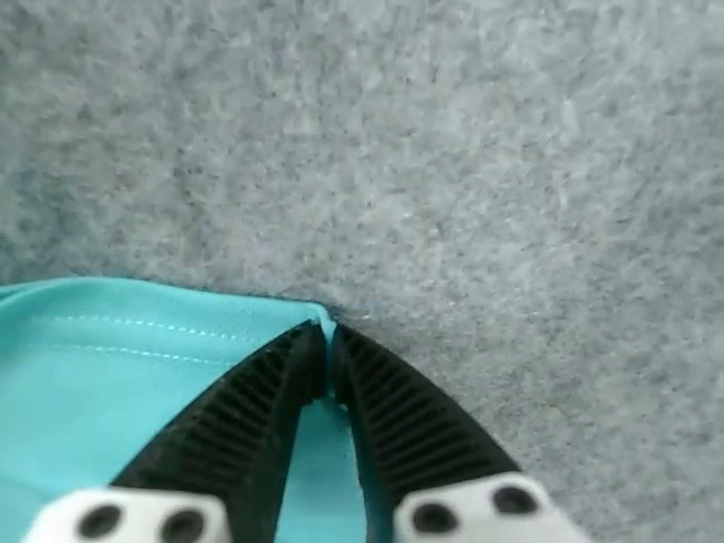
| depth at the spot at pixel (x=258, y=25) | 11.0 cm |
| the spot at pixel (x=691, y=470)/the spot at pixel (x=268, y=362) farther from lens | the spot at pixel (x=691, y=470) |
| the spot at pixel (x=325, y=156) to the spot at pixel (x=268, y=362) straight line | 4.9 cm |
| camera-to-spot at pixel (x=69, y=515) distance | 7.3 cm |
